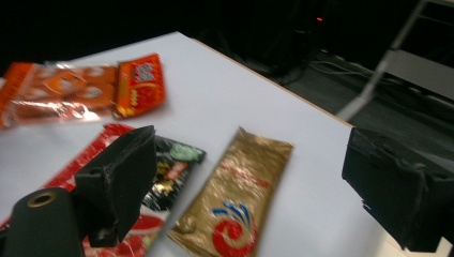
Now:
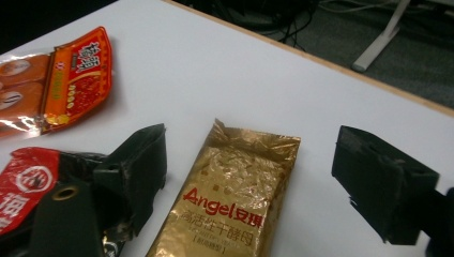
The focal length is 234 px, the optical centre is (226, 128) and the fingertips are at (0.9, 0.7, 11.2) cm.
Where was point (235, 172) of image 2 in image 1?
[252, 157]
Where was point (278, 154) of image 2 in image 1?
[279, 153]
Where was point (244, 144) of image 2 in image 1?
[257, 144]
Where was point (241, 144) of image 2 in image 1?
[255, 143]
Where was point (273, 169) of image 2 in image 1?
[276, 159]
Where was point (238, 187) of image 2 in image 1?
[254, 165]
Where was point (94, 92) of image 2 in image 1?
[152, 97]
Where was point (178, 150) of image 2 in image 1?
[211, 141]
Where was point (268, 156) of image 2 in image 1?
[273, 152]
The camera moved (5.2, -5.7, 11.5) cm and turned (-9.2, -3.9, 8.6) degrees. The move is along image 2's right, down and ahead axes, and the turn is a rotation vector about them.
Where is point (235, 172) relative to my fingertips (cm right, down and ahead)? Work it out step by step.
Match in image 1: (252, 157)
Lens distortion: small
Corrected for the turn = (252, 157) rotated by (9.2, 3.9, -8.6) degrees = (269, 114)
Parallax in y = 114 − 172 = -58 px
Pixels from centre = 114 − 128 = -14 px
Depth = (focal length × move down − pixels from centre × move ahead) ÷ parallax = (234 × (-5.7) − (-14) × 11.5) ÷ (-58) = (-1333.8 − (-161)) ÷ (-58) = -1172.8 ÷ (-58) = 20.2 cm
Right of the camera = (x − centre x) × depth ÷ focal length = (235 − 226) × 20.2 ÷ 234 = 0.8 cm
Down from the camera = (y − centre y) × depth ÷ focal length = (172 − 128) × 20.2 ÷ 234 = 3.8 cm
Offset = (right, down, depth) − fingertips = (0.8, 3.8, 20.2) − (0.9, 0.7, 11.2) = (-0.1, 3.1, 9.0) cm
If I closed now, would that point be between the fingertips? no
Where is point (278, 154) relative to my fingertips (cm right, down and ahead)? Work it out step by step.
Match in image 1: (279, 153)
Lens distortion: small
Corrected for the turn = (279, 153) rotated by (9.2, 3.9, -8.6) degrees = (296, 106)
Parallax in y = 106 − 154 = -48 px
Pixels from centre = 106 − 128 = -22 px
Depth = (focal length × move down − pixels from centre × move ahead) ÷ parallax = (234 × (-5.7) − (-22) × 11.5) ÷ (-48) = (-1333.8 − (-253)) ÷ (-48) = -1080.8 ÷ (-48) = 22.5 cm
Right of the camera = (x − centre x) × depth ÷ focal length = (278 − 226) × 22.5 ÷ 234 = 5.0 cm
Down from the camera = (y − centre y) × depth ÷ focal length = (154 − 128) × 22.5 ÷ 234 = 2.5 cm
Offset = (right, down, depth) − fingertips = (5.0, 2.5, 22.5) − (0.9, 0.7, 11.2) = (4.1, 1.8, 11.3) cm
If I closed now, would that point be between the fingertips? no
